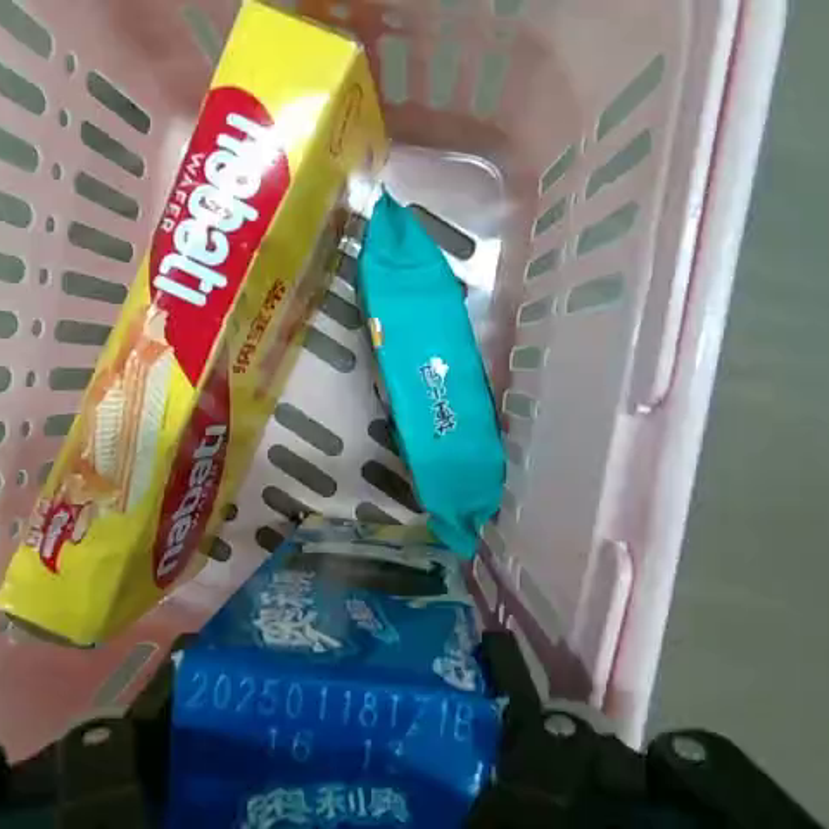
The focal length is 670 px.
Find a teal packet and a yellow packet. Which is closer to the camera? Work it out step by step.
Teal packet: pixel (429, 406), depth ≈ 24.2 cm
Yellow packet: pixel (202, 311), depth ≈ 19.2 cm
Comparison: 19.2 < 24.2
Closer to the camera: yellow packet
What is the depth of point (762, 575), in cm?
28.7
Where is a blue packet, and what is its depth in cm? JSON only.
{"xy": [334, 693], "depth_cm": 11.5}
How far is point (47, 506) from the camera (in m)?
0.197
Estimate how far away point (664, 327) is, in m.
0.134
